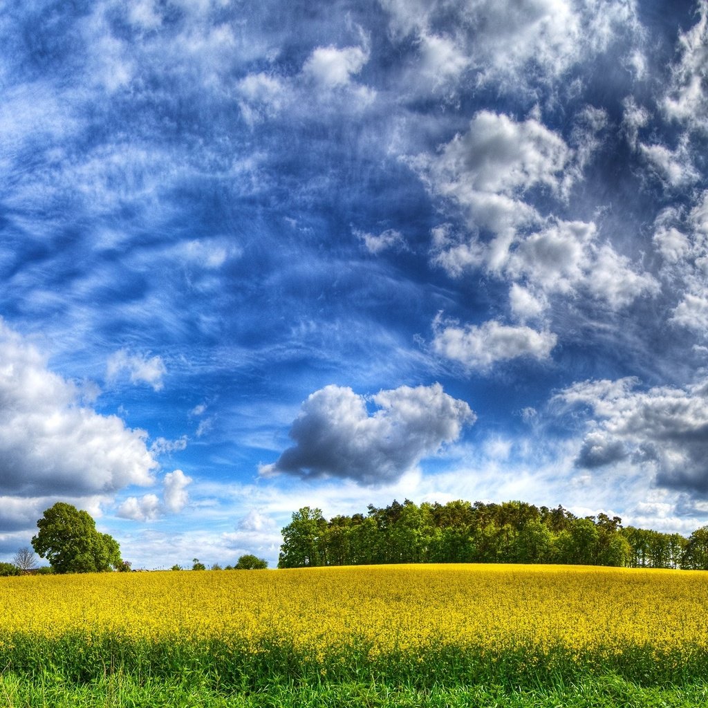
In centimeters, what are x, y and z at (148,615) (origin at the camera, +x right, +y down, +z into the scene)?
(-584, 746, 1620)

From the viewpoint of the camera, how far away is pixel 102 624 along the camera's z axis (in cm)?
1540

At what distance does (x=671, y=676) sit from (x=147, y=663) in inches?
482

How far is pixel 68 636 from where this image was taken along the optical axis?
49.8 feet

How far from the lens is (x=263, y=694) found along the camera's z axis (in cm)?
1080

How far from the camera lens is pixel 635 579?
33.2m

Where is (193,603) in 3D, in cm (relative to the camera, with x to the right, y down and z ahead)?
(-546, 851, 1941)

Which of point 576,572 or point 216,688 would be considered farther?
point 576,572

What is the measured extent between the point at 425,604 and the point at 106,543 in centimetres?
4208

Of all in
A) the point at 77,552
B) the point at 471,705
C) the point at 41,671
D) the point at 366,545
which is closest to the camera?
the point at 471,705

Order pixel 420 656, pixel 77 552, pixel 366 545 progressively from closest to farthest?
pixel 420 656
pixel 77 552
pixel 366 545

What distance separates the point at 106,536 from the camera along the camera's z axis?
53812mm

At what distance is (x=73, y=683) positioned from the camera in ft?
43.4

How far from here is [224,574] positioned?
35.7 meters

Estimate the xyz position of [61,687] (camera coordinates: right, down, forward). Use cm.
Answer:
(-605, 691, 1178)

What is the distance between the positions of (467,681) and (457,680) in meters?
0.41

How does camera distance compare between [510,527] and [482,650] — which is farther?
[510,527]

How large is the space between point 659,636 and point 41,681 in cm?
1462

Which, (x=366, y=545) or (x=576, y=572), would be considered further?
(x=366, y=545)

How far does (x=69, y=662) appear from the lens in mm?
14633

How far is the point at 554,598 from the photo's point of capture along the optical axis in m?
22.1

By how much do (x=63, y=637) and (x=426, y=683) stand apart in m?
9.96

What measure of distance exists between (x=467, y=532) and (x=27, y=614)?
5908cm
